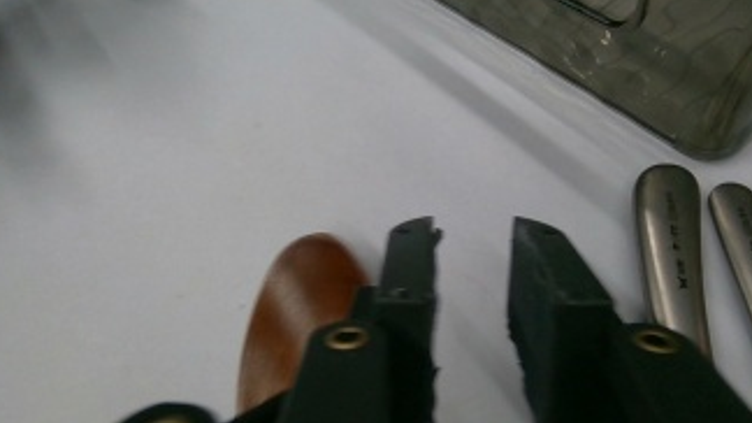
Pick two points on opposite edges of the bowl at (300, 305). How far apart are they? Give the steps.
Real span ≈ 4.1 cm
Edge pixels: (240, 376), (344, 246)
Span in pixels = √((344 - 240)² + (376 - 246)²) = 166 px
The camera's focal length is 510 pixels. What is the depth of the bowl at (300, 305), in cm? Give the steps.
Distance from the camera = focal length · real span / span in pixels = 510 · 4.1 / 166 = 12.6 cm
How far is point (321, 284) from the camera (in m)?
0.118
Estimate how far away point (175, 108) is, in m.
0.206
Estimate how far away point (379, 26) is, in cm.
20.7
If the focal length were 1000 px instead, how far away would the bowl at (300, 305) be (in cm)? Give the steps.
Distance from the camera = focal length · real span / span in pixels = 1000 · 4.1 / 166 = 24.7 cm
